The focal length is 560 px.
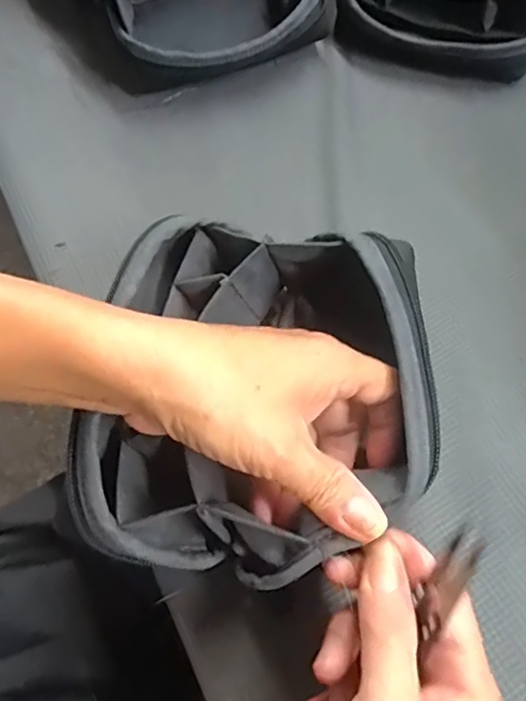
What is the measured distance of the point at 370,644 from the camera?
196mm

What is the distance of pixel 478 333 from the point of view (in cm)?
36.4

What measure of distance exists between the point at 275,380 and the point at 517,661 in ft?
0.659

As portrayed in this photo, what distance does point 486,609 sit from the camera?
293 mm

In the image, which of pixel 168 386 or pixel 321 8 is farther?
pixel 321 8

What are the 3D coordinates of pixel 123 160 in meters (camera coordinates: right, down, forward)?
(-0.116, -0.159, 0.464)

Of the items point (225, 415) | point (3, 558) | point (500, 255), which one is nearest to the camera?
point (225, 415)

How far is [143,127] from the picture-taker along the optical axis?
1.480ft

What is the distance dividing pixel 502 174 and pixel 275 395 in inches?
11.51

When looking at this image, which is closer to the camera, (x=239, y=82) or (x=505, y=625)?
(x=505, y=625)

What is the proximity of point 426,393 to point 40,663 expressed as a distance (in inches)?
12.38

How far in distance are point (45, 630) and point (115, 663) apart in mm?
51

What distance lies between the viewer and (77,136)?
455 millimetres

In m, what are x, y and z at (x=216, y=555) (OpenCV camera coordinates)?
(-0.019, 0.086, 0.249)

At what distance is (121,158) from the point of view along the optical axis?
0.463 meters

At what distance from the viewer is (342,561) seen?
0.220m

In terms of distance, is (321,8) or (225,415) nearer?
(225,415)

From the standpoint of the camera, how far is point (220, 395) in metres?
0.193

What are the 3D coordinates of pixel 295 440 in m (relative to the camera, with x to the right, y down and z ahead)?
(0.012, 0.031, 0.202)

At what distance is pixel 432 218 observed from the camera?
15.33 inches

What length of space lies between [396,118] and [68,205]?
0.278m

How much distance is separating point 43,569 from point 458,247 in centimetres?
36.2

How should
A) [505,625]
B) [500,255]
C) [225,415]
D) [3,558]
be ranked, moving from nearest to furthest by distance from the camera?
[225,415] < [505,625] < [500,255] < [3,558]
